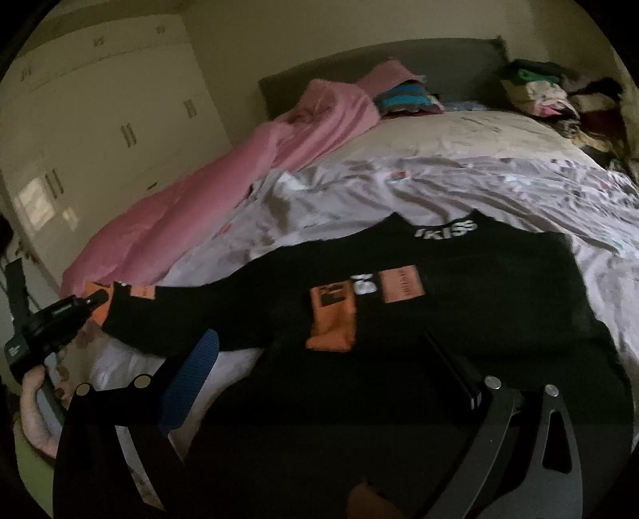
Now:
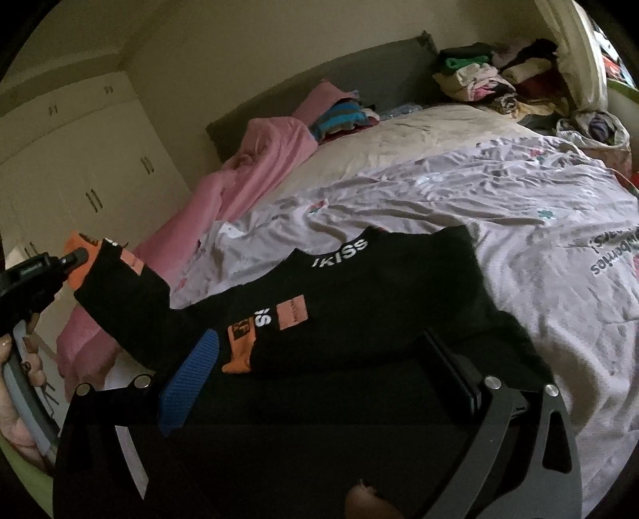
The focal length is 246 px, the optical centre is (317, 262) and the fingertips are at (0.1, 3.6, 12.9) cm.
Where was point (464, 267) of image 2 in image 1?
[571, 273]
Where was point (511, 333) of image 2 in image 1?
[605, 342]
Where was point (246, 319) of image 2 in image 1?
[339, 283]
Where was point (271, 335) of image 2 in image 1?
[375, 307]
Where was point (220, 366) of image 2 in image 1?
[303, 339]
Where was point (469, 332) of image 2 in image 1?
[579, 335]
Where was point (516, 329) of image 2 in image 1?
[609, 339]
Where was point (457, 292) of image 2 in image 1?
[569, 296]
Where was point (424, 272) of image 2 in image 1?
[538, 269]
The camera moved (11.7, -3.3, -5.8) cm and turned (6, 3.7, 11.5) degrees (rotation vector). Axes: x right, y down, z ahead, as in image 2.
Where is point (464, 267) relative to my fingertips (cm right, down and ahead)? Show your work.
In image 1: (571, 273)
Lens distortion: too large to triangulate
Estimated depth ≈ 24.3 cm
Right of the camera ≈ 16.7 cm
Down from the camera ≈ 0.6 cm
From the fingertips = (right, down, depth) - fingertips = (16.7, 0.6, 24.3) - (0.1, 3.6, 12.9) = (16.6, -3.0, 11.4) cm
Between the fingers? no
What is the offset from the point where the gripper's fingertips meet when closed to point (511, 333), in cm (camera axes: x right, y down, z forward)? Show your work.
In image 1: (605, 342)
Lens distortion: too large to triangulate
Estimated depth ≈ 16.8 cm
Right of the camera ≈ 18.0 cm
Down from the camera ≈ 6.6 cm
From the fingertips = (right, down, depth) - fingertips = (18.0, 6.6, 16.8) - (0.1, 3.6, 12.9) = (17.9, 3.0, 3.9) cm
Between the fingers? no
